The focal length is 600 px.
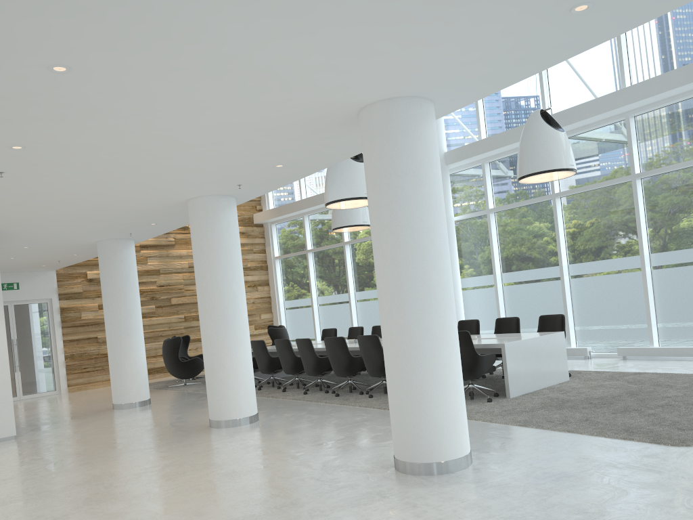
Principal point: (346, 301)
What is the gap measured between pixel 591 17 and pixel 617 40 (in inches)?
309

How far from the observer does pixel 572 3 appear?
3577 mm

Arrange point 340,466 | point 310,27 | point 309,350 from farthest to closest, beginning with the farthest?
point 309,350 > point 340,466 > point 310,27

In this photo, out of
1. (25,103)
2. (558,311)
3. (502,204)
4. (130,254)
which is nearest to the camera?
(25,103)

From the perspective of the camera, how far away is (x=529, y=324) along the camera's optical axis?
12.5m

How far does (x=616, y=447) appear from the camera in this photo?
515 cm

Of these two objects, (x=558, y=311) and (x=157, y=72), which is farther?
(x=558, y=311)

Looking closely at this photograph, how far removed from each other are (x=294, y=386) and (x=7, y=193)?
6146 mm

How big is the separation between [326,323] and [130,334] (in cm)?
732

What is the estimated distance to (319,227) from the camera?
684 inches

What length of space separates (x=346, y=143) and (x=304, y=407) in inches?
169

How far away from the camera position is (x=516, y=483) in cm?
447

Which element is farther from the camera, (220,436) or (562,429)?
(220,436)

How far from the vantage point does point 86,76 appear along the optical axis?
389 centimetres

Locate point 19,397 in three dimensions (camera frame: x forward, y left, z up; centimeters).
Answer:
(1449, 788, -230)

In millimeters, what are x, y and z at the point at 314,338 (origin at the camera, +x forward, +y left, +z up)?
(17893, 958, -1111)

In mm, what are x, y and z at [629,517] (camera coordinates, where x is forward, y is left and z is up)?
(3616, -1702, -1301)

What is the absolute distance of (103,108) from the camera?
14.7 feet

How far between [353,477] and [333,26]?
3465 millimetres

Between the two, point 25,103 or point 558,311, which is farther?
point 558,311

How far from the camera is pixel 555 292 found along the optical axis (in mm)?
11963

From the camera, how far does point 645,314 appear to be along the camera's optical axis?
10574 millimetres

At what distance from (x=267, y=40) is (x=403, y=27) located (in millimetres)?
831
